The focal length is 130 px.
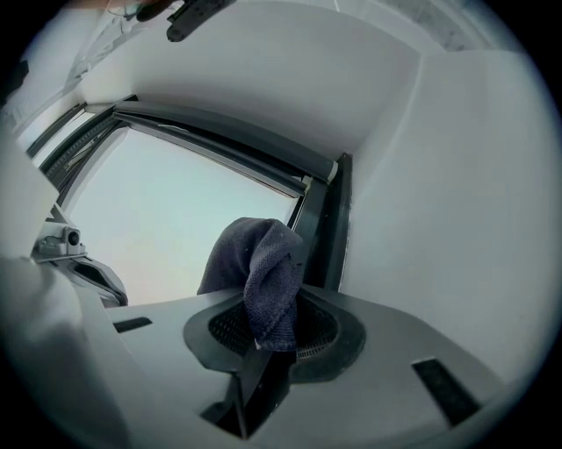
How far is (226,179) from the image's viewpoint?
0.315 m

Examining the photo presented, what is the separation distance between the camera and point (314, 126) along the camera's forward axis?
257 mm

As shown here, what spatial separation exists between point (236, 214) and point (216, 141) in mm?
160

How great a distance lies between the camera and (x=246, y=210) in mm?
301

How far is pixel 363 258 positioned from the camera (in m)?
0.117

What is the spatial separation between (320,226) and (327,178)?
102 mm

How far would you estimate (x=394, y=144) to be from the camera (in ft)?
0.407

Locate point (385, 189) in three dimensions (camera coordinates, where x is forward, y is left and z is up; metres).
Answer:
(0.122, -0.116, 0.035)

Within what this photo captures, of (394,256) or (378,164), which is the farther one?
(378,164)

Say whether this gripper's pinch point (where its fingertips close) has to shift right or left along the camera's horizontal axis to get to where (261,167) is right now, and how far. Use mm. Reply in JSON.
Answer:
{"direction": "left", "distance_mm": 29}

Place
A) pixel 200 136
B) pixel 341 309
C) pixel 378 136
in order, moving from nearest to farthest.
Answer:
pixel 341 309 < pixel 378 136 < pixel 200 136

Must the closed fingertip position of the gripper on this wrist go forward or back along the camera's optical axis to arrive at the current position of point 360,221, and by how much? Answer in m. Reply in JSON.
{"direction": "forward", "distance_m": 0.042}

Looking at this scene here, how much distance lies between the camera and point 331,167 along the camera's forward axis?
0.757 ft

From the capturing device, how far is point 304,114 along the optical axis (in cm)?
24.3

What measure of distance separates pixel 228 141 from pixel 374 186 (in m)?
0.259

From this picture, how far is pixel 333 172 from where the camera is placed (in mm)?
230

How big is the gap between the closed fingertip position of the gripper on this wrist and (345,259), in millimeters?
89

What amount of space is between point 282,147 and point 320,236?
172 mm

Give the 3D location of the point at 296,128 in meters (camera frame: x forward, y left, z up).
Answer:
(0.273, -0.036, 0.219)

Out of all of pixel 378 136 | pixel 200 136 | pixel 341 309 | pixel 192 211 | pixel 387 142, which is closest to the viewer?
pixel 341 309

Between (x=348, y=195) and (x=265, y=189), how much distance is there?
19.8cm

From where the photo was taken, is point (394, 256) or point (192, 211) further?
point (192, 211)

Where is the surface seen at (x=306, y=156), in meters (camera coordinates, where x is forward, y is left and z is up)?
(0.229, -0.048, 0.120)

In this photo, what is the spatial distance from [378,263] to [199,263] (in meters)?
0.297

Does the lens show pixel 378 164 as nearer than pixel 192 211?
Yes

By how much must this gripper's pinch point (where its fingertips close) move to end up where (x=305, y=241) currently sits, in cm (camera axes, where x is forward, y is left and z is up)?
(6.2, -3.8, 2.7)

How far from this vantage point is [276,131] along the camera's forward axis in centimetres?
29.5
